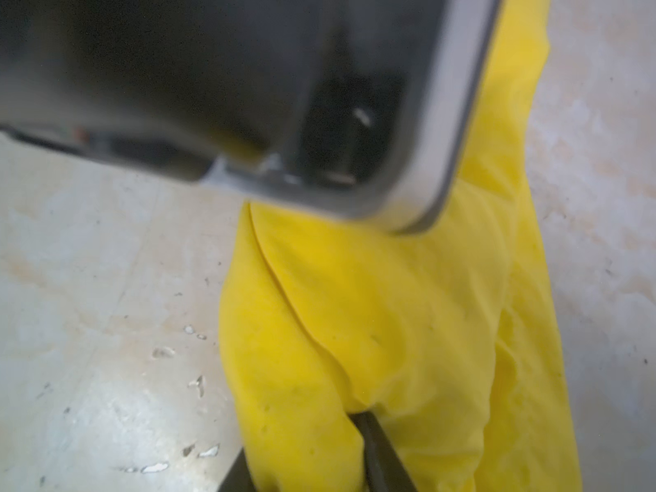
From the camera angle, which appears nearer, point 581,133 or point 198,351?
point 198,351

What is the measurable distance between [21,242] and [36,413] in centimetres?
6.5

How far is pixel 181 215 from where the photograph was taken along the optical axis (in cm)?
12.3

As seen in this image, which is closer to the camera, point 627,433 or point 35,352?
point 35,352

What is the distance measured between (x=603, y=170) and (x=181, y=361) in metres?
0.241

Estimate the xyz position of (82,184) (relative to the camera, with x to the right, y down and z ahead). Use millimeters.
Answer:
(-109, -25, 119)

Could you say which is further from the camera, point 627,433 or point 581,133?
point 581,133

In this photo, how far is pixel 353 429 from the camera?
74 mm

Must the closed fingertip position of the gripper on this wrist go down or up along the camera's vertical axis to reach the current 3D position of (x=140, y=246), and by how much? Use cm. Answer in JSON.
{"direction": "up", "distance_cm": 5.4}

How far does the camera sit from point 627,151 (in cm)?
17.0

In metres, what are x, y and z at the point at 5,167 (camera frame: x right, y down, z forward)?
(-0.139, -0.031, 0.115)

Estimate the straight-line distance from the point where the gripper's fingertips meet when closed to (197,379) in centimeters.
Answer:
6.0

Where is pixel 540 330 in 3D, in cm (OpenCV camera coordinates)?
(10.3, 3.8, 13.6)

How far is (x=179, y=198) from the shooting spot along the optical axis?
12.4 cm

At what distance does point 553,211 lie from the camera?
0.507 ft

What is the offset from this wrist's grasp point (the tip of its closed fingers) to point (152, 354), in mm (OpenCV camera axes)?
(-75, -12, 19)

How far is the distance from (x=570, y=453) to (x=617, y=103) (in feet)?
0.609

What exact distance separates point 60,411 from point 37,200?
3.24 inches

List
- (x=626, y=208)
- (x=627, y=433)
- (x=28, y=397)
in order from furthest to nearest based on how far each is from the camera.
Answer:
(x=626, y=208)
(x=627, y=433)
(x=28, y=397)

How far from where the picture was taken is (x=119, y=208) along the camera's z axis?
119 millimetres

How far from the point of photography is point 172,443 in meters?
0.107

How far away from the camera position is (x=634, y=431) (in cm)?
13.9

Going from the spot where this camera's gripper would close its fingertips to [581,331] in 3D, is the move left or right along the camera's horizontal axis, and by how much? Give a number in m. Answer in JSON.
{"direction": "right", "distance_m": 0.128}

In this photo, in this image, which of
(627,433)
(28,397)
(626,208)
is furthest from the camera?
(626,208)

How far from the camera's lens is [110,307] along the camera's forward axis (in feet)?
0.367

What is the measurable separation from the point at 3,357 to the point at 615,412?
0.276 metres

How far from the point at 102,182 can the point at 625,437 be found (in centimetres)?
27.3
